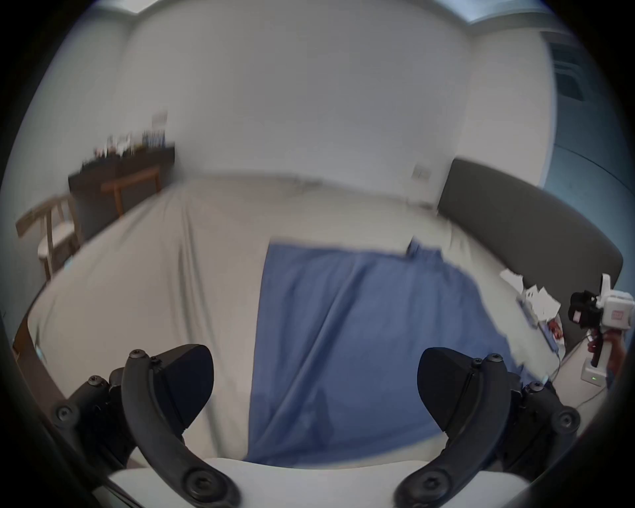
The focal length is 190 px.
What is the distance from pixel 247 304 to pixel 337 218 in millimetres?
542

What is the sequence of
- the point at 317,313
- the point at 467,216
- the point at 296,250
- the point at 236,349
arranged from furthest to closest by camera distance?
the point at 467,216 > the point at 296,250 > the point at 317,313 > the point at 236,349

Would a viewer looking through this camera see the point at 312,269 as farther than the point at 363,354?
Yes

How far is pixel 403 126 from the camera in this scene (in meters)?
1.083

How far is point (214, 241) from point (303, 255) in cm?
26.8

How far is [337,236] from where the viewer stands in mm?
647

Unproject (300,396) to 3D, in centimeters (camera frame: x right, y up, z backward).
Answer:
(-2.5, -20.5, -22.3)

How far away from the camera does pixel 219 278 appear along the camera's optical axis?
388mm

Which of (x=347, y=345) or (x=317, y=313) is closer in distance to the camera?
(x=347, y=345)

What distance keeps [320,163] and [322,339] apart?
123.3cm

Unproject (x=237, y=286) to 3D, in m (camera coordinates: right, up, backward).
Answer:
(-0.174, -0.069, -0.379)

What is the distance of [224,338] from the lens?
0.275 meters

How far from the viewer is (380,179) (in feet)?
4.344

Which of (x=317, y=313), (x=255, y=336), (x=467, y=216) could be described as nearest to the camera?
(x=255, y=336)

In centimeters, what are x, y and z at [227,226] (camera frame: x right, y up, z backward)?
(-30.3, 9.5, -58.2)

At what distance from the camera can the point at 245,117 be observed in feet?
3.340

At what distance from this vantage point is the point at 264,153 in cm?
118.3

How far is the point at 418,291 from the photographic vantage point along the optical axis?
18.28 inches

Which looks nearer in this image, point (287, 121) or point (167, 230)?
point (167, 230)

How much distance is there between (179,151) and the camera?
108.0 centimetres

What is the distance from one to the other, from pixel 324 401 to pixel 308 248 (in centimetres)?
40.3

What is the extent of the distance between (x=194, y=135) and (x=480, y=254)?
204.3 centimetres

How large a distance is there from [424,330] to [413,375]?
0.121 m
